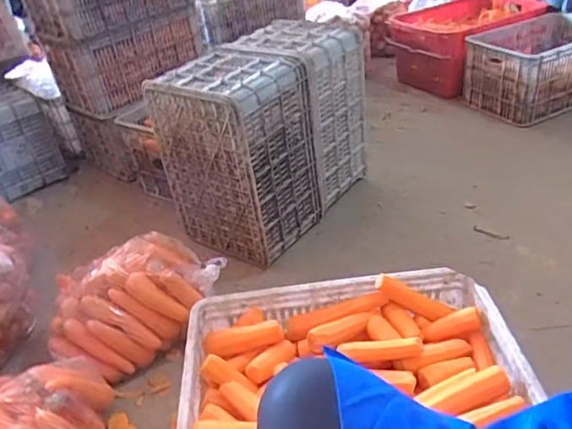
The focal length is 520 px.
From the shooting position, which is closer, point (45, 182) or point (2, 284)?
point (2, 284)

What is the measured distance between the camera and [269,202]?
143.0 cm

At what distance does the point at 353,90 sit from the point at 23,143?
1.278 m

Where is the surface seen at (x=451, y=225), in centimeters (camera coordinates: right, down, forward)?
(47.7, 3.0, 151.2)

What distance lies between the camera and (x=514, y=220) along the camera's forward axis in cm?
149.0

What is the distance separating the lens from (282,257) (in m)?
1.523

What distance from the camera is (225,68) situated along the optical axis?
1.463 m

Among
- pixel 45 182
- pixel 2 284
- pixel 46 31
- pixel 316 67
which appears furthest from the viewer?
pixel 45 182

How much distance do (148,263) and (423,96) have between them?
1.735 m

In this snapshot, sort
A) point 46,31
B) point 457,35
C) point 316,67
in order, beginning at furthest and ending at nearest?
1. point 457,35
2. point 46,31
3. point 316,67

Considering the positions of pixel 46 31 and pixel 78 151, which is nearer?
pixel 46 31

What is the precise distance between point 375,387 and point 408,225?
3.705ft

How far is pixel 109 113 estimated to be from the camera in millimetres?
2017

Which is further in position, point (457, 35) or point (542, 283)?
point (457, 35)

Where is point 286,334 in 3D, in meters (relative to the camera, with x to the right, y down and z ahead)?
(0.002, 0.224, 0.975)

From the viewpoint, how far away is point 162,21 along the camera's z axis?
2099 mm

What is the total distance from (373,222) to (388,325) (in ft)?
2.478

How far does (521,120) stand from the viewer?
2005 mm

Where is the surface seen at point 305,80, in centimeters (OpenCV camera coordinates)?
(5.4, -37.3, 146.1)

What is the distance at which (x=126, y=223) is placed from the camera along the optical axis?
2.038 meters

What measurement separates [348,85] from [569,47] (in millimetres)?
945

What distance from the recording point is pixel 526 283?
50.54 inches

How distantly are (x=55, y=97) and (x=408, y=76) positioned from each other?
1.682 m
